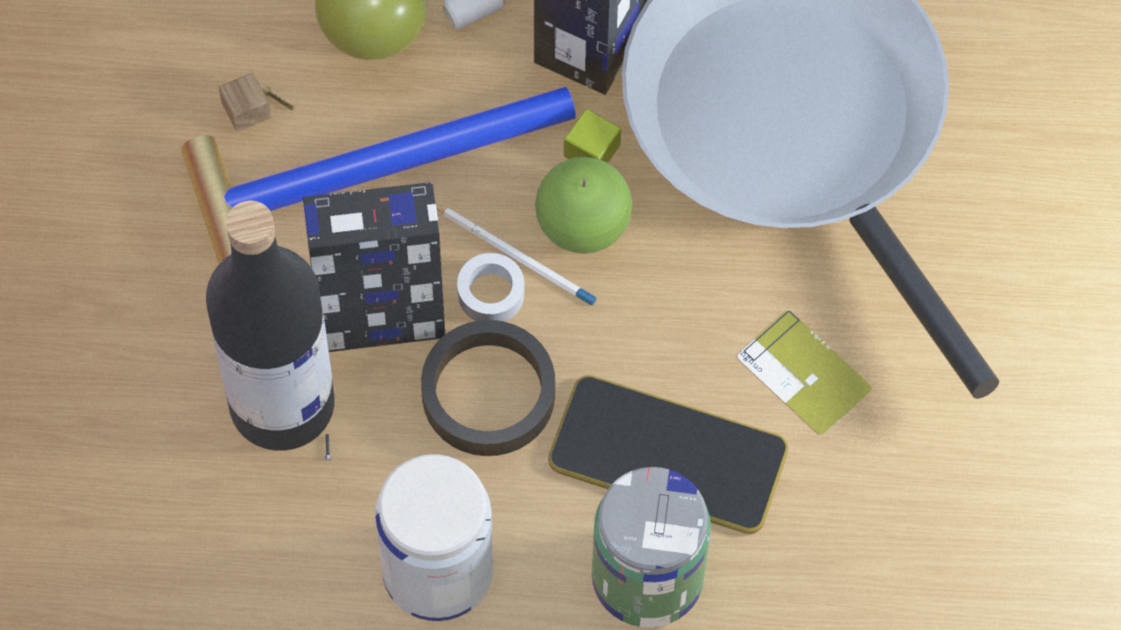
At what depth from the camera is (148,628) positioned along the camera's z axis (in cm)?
235.0

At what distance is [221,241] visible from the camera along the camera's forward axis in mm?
2443

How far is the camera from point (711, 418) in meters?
2.41

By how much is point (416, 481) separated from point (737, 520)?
257 millimetres

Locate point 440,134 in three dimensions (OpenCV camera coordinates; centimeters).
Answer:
(-8.8, -13.3, 247.8)

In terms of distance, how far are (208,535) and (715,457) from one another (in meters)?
0.36

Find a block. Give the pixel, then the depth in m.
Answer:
(592, 137), 2.472 m

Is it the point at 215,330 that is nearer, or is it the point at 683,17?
the point at 215,330

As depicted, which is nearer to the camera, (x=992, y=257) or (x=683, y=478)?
(x=683, y=478)

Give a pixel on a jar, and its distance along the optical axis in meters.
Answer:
(650, 547), 2.248 meters

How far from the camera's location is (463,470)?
2.25 m

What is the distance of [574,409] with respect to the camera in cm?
241.0

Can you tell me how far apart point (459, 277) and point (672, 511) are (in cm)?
28.1

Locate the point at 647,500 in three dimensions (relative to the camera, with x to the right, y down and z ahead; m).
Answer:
(0.058, 0.124, 2.262)

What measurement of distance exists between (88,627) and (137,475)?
0.12 meters

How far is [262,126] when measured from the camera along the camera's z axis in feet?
8.23

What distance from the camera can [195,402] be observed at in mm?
2419

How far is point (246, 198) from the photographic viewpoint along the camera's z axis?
2.46 metres
